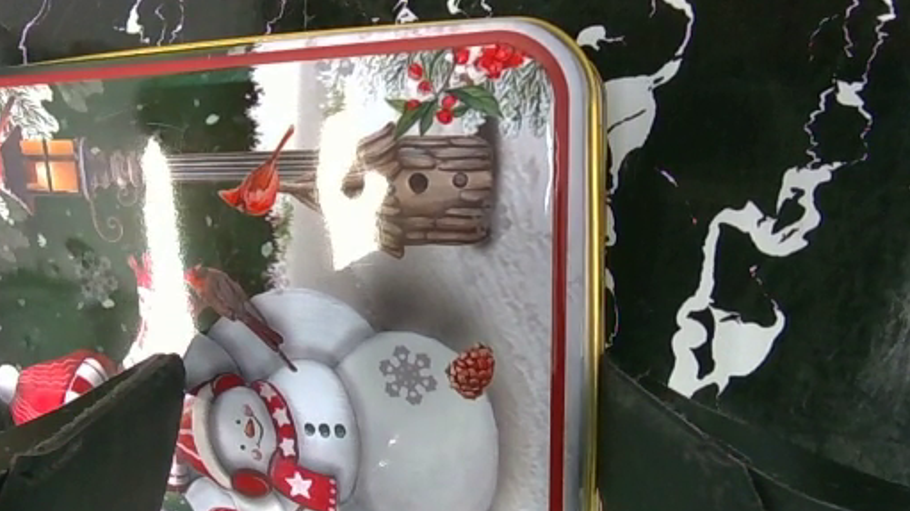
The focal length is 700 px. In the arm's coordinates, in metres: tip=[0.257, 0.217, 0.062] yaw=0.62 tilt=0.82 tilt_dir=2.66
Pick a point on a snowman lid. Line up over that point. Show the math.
Snowman lid: at (398, 294)
Spot straight below the gripper: (378, 372)
Error right in the picture ≈ 0.012 m
Error up in the picture ≈ 0.020 m
Picture right, in the arm's axes = (cos(yaw), sin(yaw)) = (cos(0.62), sin(0.62)) = (0.814, 0.581)
Picture up, in the arm's axes = (-sin(yaw), cos(yaw)) = (-0.581, 0.814)
Move = error right × picture right + error up × picture up = 0.012 × (0.814, 0.581) + 0.020 × (-0.581, 0.814) = (-0.002, 0.023) m
New position = tip + move = (0.257, 0.217) + (-0.002, 0.023) = (0.255, 0.240) m
Distance to move = √((-0.002)² + 0.023²) = 0.023 m
Lined up to begin with (within 0.02 m)? 0.023 ≥ 0.02, so no
